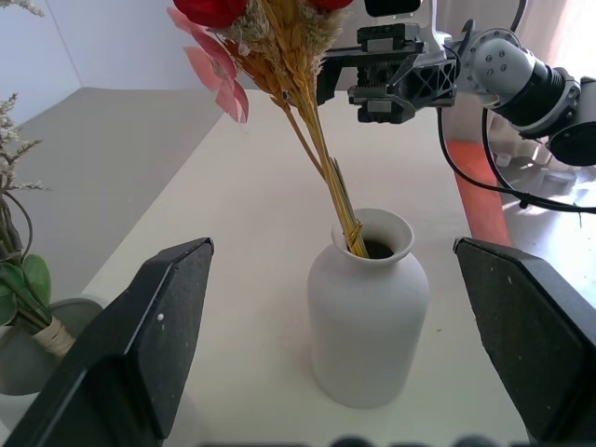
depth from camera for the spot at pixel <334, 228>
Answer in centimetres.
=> 21.5cm.
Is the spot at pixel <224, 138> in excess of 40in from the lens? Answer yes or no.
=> No.
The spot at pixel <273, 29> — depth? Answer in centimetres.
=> 14.8cm.
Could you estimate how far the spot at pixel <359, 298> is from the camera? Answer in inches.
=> 8.1in.
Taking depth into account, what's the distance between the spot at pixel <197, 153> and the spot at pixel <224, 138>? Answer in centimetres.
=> 5.8cm.
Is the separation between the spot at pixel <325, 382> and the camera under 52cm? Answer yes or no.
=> Yes.
